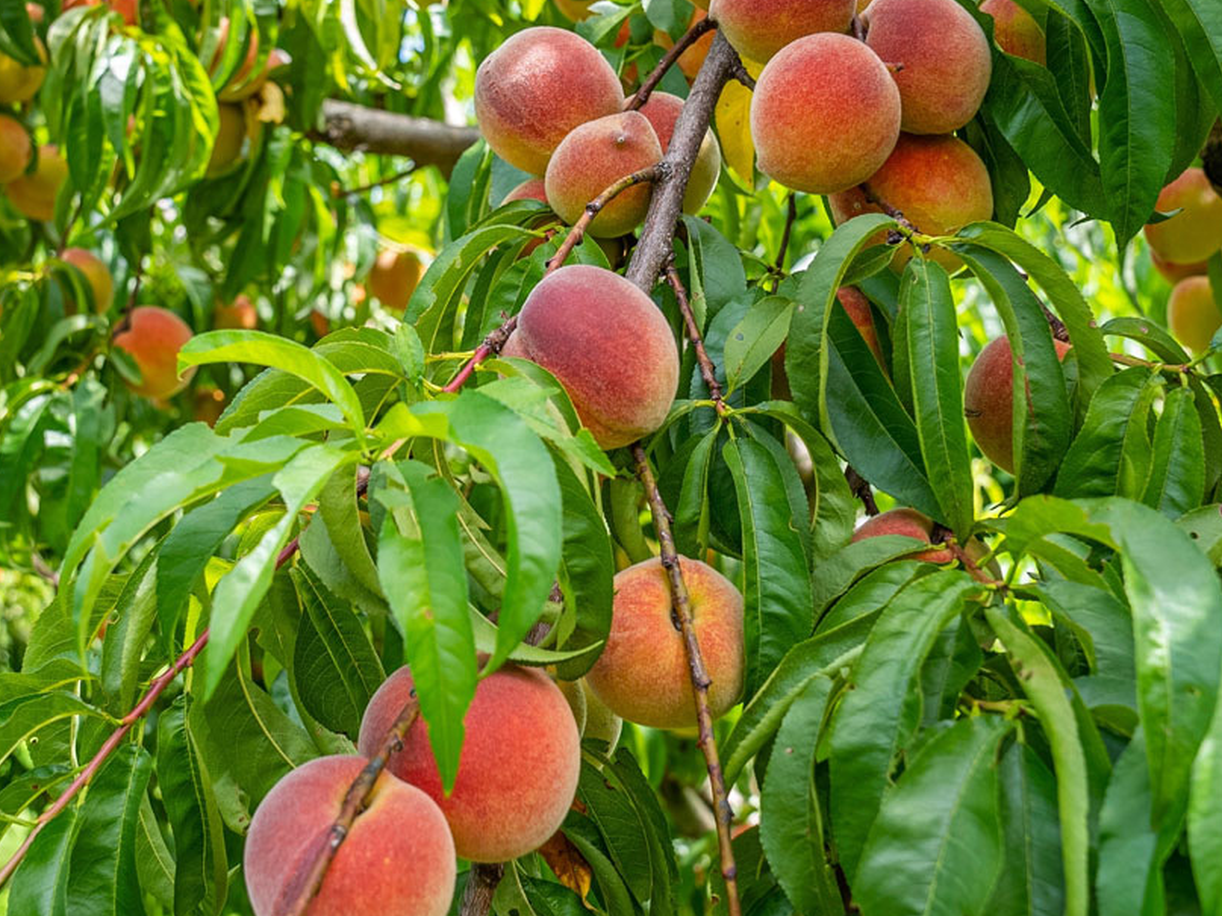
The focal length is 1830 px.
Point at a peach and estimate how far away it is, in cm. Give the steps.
Pixel: (491, 760)
Opposite edges: (373, 703), (573, 803)
Size in pixels = √((573 − 373)² + (803 − 703)²) = 224 px
Real size ≈ 7.7 cm
Depth = focal length × real size / size in pixels = 1830 × 7.7 / 224 = 62.9 cm
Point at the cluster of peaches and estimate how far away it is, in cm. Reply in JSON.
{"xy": [483, 789], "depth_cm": 61.6}
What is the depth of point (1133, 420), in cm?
73.9
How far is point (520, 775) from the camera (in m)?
0.62
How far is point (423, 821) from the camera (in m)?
0.60
